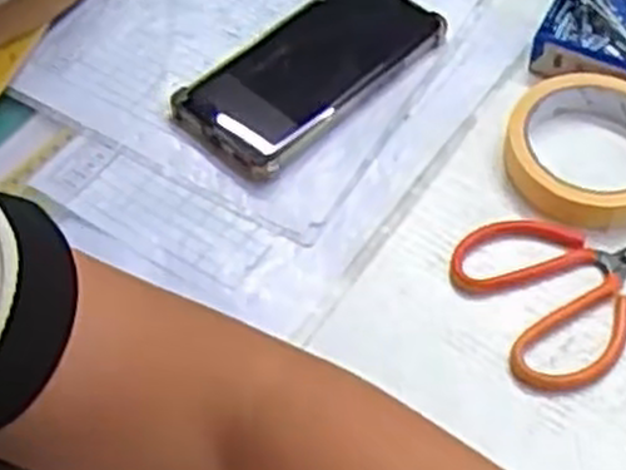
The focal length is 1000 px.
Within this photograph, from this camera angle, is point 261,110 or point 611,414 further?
point 261,110

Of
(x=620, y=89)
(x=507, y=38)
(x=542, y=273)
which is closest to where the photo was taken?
(x=542, y=273)

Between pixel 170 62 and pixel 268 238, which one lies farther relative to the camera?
pixel 170 62

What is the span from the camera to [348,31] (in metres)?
0.638

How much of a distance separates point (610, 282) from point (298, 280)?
6.40 inches

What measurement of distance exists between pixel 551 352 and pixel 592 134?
156mm

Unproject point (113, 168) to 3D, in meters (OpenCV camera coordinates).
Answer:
(-0.114, -0.038, 0.575)

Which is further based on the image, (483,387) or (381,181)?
(381,181)

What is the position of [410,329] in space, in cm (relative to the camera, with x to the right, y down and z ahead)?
(4.9, 4.7, 50.1)

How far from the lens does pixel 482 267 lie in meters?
0.527

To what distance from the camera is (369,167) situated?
57.2 cm

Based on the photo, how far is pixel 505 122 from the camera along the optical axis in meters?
0.584

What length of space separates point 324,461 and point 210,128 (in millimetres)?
285

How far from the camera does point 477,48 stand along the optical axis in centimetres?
64.1

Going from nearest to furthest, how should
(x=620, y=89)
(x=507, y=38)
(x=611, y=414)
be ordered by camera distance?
1. (x=611, y=414)
2. (x=620, y=89)
3. (x=507, y=38)

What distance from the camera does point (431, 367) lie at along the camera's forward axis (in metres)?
0.487

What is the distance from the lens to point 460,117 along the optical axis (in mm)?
596

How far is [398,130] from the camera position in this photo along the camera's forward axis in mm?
588

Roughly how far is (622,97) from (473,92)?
0.089 metres

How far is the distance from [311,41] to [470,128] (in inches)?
4.88

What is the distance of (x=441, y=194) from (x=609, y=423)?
157mm

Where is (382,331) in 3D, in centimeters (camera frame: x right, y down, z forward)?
(3.5, 4.8, 50.0)

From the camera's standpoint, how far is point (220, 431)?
0.346 m
